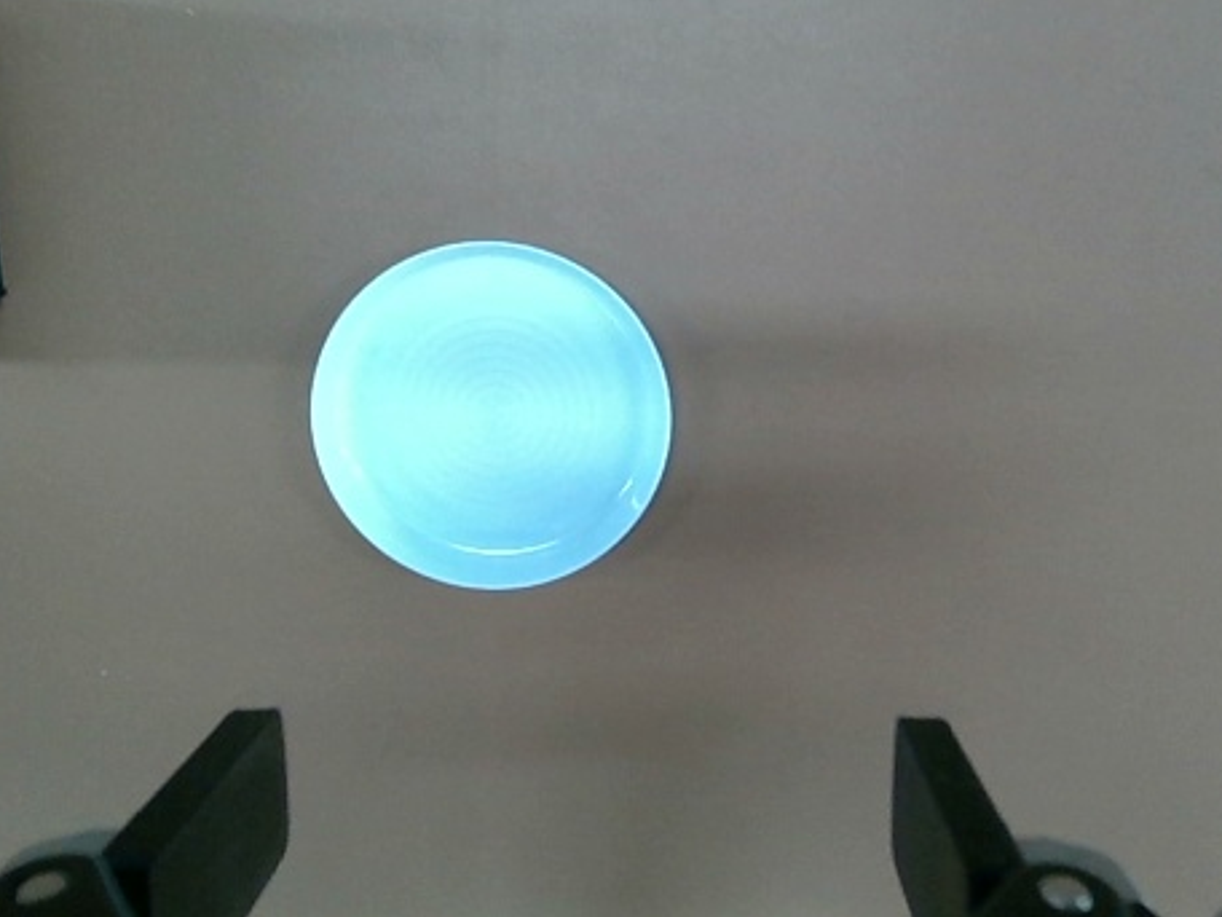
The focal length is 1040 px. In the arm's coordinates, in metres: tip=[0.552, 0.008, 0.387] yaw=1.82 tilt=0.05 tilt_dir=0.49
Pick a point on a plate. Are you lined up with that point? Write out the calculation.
Plate: pixel (491, 414)
Spot straight below the gripper: (631, 358)
Offset right in the image ≈ -0.075 m
Offset up in the image ≈ -0.028 m
Image right, in the arm's axes = (cos(yaw), sin(yaw)) = (cos(1.82), sin(1.82)) = (-0.247, 0.969)
Image up, in the arm's axes = (-sin(yaw), cos(yaw)) = (-0.969, -0.247)
Move = offset right × image right + offset up × image up = -0.075 × (-0.247, 0.969) + (-0.028) × (-0.969, -0.247) = (0.046, -0.066) m
Target = tip + move = (0.552, 0.008) + (0.046, -0.066) = (0.598, -0.058) m
Distance to move = √(0.046² + (-0.066)²) = 0.080 m
Lined up (within 0.02 m)? 0.080 ≥ 0.02, so no
